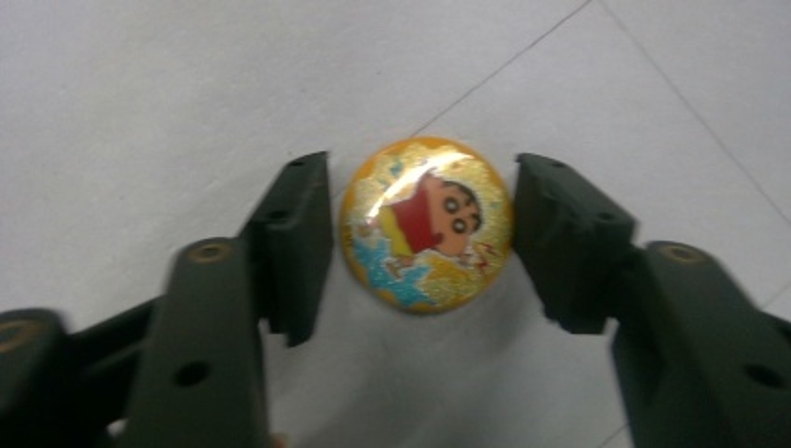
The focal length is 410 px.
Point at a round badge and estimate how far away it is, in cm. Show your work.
Position in the image: (426, 215)
Edges: (426, 139), (426, 312)
Span in pixels = 312 - 139 = 173 px
Physical span ≈ 4.4 cm
Distance = focal length · physical span / span in pixels = 410 · 4.4 / 173 = 10.4 cm
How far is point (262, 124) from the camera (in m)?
0.108
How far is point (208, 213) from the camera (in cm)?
10.6
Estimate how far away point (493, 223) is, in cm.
10.1
